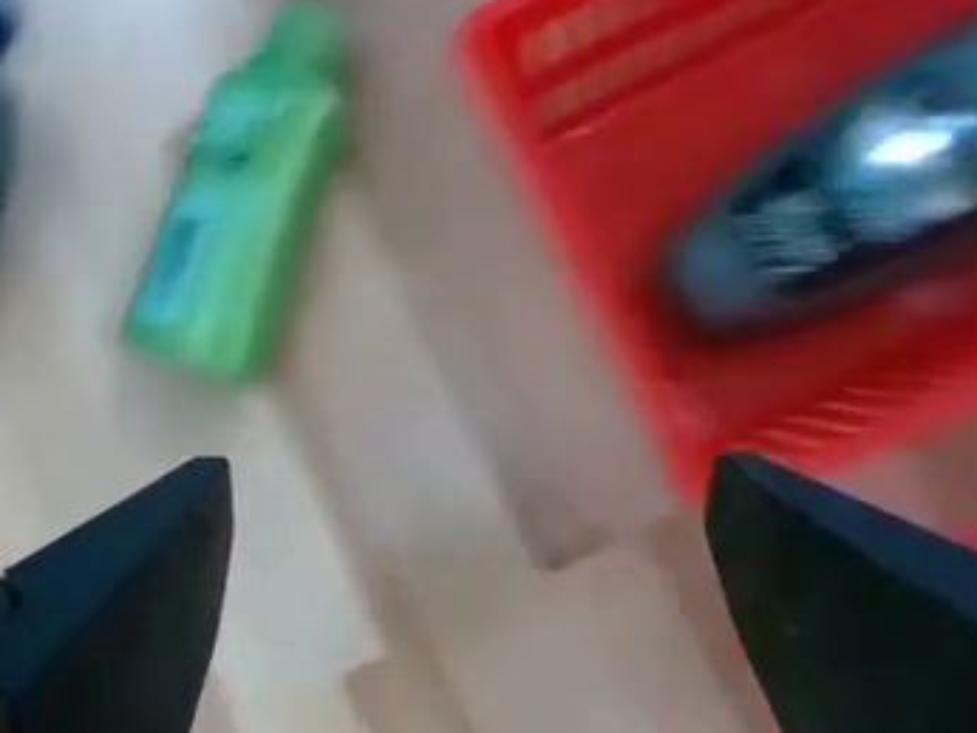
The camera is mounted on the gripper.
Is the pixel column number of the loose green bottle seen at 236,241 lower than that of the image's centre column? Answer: Yes
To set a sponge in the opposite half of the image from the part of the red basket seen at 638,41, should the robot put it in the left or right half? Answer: Left
